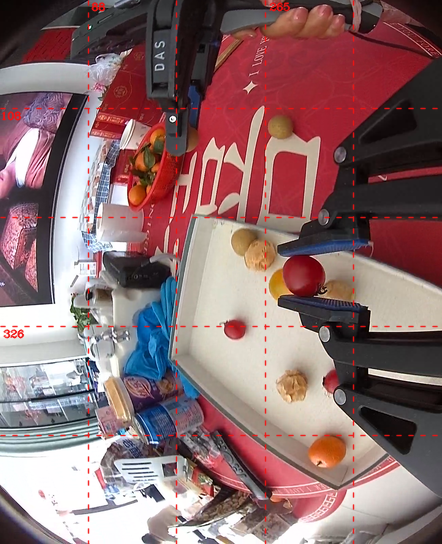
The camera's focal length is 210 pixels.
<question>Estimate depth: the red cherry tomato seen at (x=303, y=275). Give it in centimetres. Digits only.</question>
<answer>10.1</answer>
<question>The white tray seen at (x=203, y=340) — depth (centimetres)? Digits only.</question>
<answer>26.9</answer>
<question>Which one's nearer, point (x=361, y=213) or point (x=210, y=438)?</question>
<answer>point (x=361, y=213)</answer>
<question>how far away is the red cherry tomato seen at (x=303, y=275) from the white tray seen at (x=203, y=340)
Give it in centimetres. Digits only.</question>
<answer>20.2</answer>
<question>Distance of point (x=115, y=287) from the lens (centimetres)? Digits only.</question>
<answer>29.0</answer>
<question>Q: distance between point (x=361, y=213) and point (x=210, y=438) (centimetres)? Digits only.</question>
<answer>37.3</answer>
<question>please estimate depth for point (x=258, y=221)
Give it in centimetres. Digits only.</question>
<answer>20.7</answer>
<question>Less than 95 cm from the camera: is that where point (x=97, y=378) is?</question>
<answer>no</answer>
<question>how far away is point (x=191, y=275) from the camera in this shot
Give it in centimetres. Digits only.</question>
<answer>25.7</answer>
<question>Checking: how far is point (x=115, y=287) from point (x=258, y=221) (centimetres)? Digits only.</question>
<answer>23.6</answer>
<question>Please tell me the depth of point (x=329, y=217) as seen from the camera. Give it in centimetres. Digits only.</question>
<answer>7.2</answer>
